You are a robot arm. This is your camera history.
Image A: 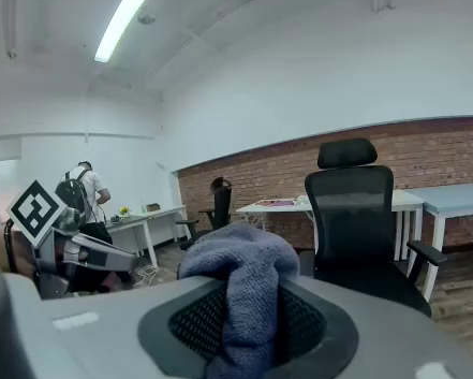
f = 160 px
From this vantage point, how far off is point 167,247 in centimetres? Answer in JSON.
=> {"result_cm": 288}
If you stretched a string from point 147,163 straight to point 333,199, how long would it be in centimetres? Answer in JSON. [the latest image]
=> {"result_cm": 308}
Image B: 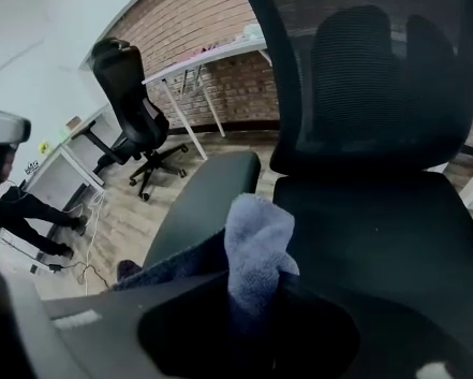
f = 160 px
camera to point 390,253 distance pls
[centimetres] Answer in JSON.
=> {"result_cm": 19}
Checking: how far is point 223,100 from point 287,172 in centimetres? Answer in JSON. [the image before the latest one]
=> {"result_cm": 134}
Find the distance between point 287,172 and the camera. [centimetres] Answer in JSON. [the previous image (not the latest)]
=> {"result_cm": 185}
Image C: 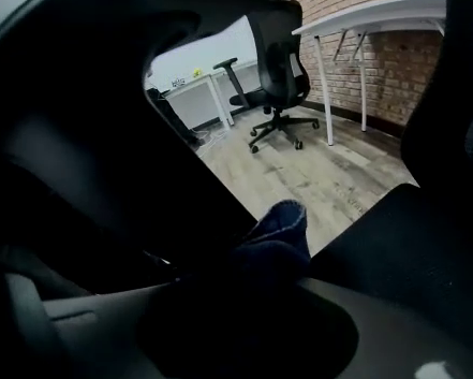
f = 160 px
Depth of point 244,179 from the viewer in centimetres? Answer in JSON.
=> {"result_cm": 108}
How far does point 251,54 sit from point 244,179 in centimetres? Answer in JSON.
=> {"result_cm": 233}
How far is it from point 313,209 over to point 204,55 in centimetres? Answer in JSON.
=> {"result_cm": 269}
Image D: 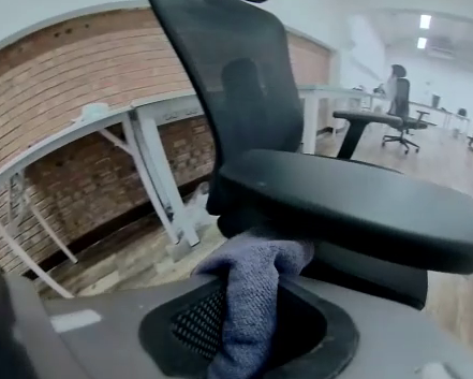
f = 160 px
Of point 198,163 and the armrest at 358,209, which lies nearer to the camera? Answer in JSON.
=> {"result": "armrest at 358,209"}
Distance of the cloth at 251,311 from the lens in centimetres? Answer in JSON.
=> {"result_cm": 8}
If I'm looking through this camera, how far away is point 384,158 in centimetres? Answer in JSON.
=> {"result_cm": 155}
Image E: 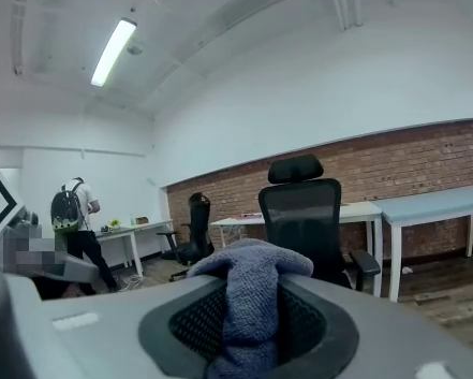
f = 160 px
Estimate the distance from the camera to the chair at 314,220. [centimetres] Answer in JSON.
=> {"result_cm": 86}
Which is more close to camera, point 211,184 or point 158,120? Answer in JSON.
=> {"result": "point 211,184"}
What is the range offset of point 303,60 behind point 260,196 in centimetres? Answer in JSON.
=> {"result_cm": 46}
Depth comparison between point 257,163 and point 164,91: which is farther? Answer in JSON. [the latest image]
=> {"result": "point 164,91"}
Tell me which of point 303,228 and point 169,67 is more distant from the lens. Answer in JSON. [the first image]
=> {"result": "point 169,67"}
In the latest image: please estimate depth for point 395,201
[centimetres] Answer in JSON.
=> {"result_cm": 99}
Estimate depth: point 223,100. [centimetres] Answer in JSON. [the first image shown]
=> {"result_cm": 212}
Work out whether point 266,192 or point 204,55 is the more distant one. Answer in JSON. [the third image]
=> {"result": "point 204,55"}
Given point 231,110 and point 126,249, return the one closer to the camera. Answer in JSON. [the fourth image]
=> {"result": "point 231,110"}
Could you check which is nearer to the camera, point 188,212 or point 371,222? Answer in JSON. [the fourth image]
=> {"result": "point 371,222"}
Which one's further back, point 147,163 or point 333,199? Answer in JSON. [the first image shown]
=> {"result": "point 147,163"}
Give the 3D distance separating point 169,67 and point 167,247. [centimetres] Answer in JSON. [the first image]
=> {"result_cm": 320}
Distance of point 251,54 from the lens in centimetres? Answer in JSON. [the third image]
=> {"result_cm": 214}
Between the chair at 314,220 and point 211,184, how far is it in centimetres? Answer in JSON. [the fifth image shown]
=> {"result_cm": 189}
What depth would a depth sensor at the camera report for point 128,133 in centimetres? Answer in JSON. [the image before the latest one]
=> {"result_cm": 58}
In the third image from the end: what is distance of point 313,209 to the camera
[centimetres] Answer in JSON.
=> {"result_cm": 68}
